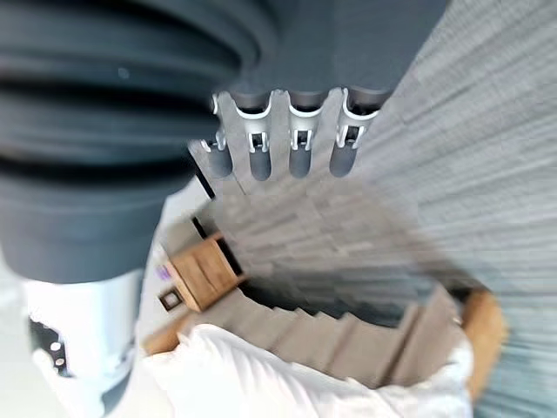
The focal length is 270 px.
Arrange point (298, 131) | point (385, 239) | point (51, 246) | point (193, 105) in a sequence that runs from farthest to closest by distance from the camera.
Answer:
point (385, 239) → point (298, 131) → point (51, 246) → point (193, 105)

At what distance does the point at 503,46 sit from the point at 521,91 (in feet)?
0.297

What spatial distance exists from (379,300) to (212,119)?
111.2 cm

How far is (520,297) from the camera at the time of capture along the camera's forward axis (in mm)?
678

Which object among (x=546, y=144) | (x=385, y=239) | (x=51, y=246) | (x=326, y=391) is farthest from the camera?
(x=385, y=239)

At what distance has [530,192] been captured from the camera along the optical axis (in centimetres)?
57.1

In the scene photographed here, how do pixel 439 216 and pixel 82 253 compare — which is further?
pixel 439 216

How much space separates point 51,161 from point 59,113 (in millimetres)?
46

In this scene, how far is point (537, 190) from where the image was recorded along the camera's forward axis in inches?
22.07

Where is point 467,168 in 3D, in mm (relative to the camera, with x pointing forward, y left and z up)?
(636, -467, 125)

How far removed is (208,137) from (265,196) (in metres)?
1.205

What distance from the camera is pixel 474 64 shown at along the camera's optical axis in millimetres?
542

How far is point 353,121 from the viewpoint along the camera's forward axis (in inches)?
5.25

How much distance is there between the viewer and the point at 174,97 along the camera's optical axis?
0.067 metres

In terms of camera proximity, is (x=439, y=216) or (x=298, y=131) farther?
(x=439, y=216)

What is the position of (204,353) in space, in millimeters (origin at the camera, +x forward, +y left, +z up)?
(1150, 256, -545)

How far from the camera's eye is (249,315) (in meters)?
1.322

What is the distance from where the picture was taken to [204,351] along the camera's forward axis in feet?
3.788

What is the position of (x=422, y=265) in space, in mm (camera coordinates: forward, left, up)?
(843, -480, -130)

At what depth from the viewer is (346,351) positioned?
0.806 m

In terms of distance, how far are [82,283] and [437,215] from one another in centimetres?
81.8

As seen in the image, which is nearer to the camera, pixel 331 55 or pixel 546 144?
pixel 331 55

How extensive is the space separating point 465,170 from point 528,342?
494 millimetres
